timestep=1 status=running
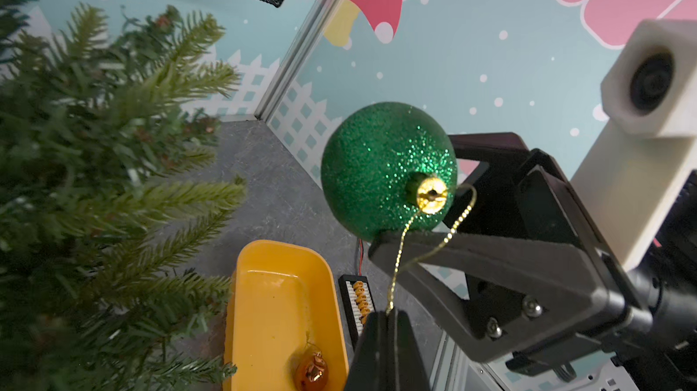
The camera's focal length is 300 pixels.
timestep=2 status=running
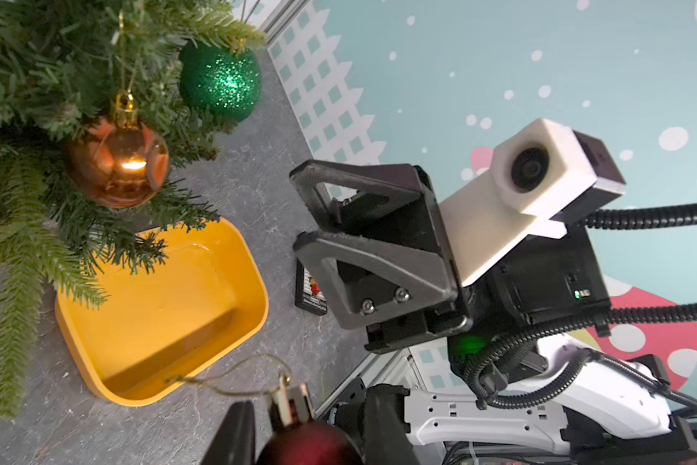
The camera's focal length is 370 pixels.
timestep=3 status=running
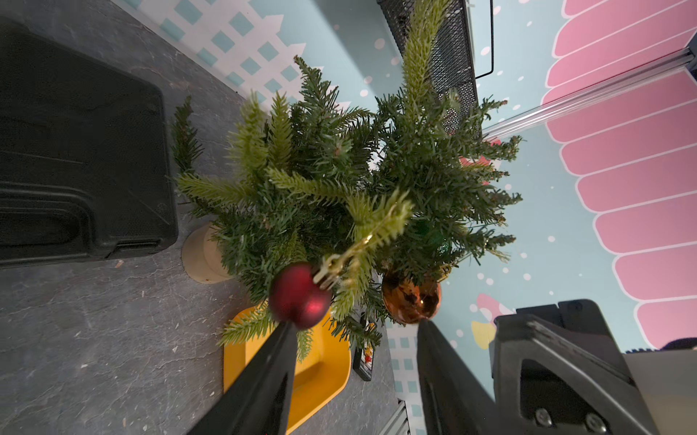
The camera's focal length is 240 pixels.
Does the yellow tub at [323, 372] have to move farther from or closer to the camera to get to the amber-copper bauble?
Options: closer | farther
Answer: closer
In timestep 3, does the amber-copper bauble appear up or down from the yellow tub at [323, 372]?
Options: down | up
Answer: up
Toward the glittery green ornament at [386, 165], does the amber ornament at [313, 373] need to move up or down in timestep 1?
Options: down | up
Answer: up
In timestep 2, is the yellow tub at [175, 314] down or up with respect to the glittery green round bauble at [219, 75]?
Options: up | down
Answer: down
